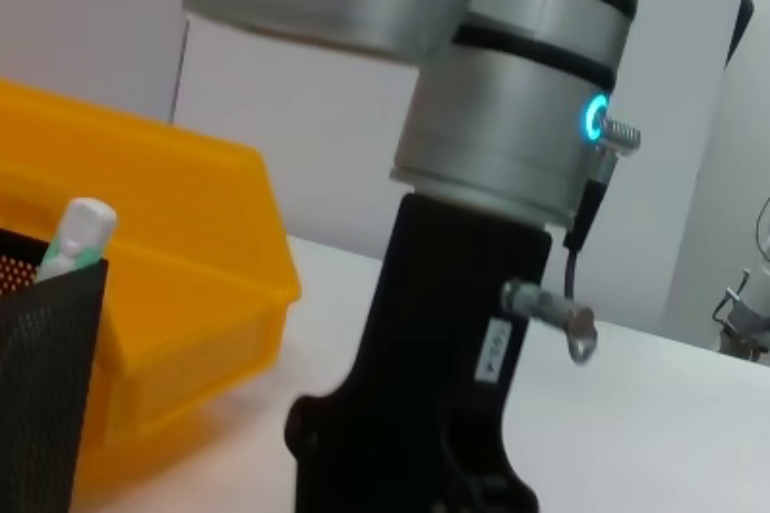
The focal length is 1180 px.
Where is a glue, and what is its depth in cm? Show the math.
Pixel: (74, 235)
Edges: (66, 272), (99, 200)
Apparent size = sqrt((99 - 66)^2 + (272 - 200)^2) = 79 px
True size ≈ 2.4 cm
Depth = focal length * true size / apparent size = 1180 * 2.4 / 79 = 35.8 cm
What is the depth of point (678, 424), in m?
0.66
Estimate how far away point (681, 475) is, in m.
0.59
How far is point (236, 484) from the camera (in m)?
0.48
